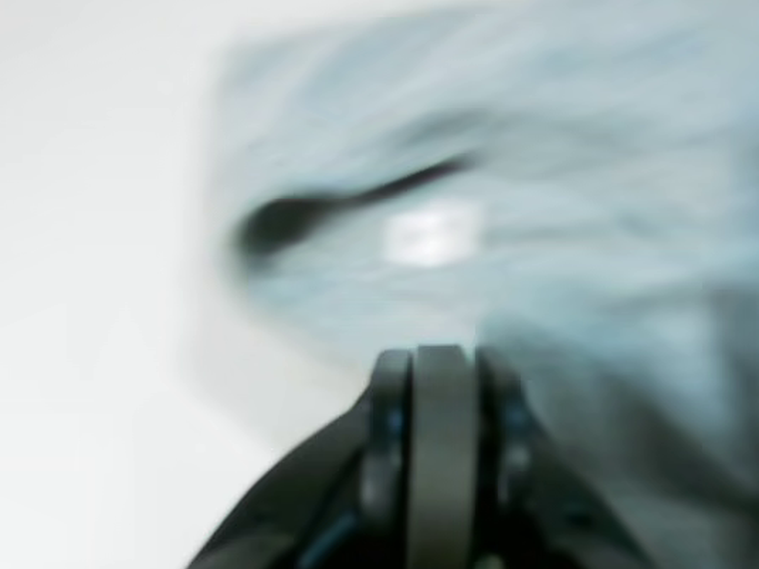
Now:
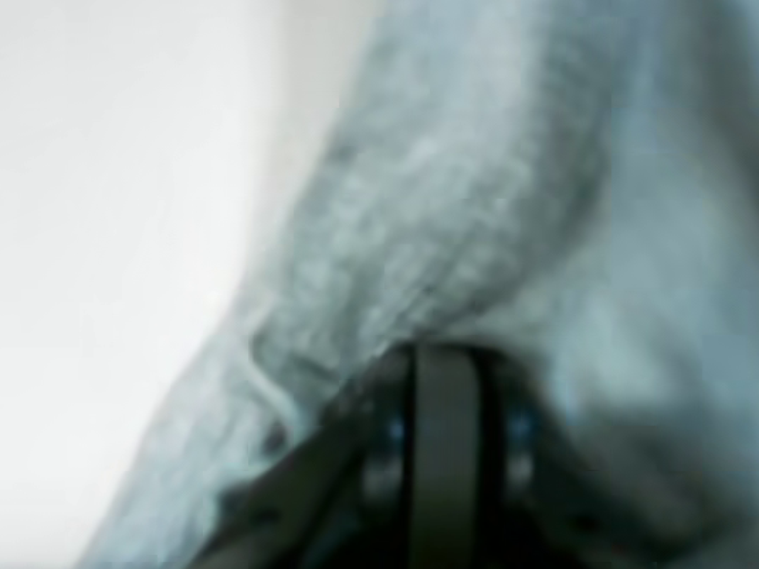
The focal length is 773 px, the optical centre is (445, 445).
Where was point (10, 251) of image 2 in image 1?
[95, 97]
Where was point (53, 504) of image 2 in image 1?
[111, 245]
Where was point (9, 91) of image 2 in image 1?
[100, 9]
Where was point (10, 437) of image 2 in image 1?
[88, 203]
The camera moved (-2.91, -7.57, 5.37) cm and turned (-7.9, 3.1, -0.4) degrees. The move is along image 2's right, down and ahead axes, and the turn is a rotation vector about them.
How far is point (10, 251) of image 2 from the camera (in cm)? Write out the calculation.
Match in image 1: (95, 97)
Lens distortion: small
Without the rotation = (95, 97) rotated by (7.9, -3.1, 0.4) degrees = (16, -56)
Shift in y = -56 − 251 = -307 px
Pixels from centre = -56 − 445 = -501 px
Depth = (focal length × move down − pixels from centre × move ahead) / shift = (773 × (-7.57) − (-501) × 5.37) / (-307) = (-5851.61 − (-2690.37)) / (-307) = -3161.24 / (-307) = 10.3 cm
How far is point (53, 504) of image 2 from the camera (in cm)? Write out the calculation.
Match in image 1: (111, 245)
Lens distortion: small
Without the rotation = (111, 245) rotated by (7.9, -3.1, 0.4) degrees = (44, 117)
Shift in y = 117 − 504 = -387 px
Pixels from centre = 117 − 445 = -328 px
Depth = (focal length × move down − pixels from centre × move ahead) / shift = (773 × (-7.57) − (-328) × 5.37) / (-387) = (-5851.61 − (-1761.36)) / (-387) = -4090.25 / (-387) = 10.6 cm
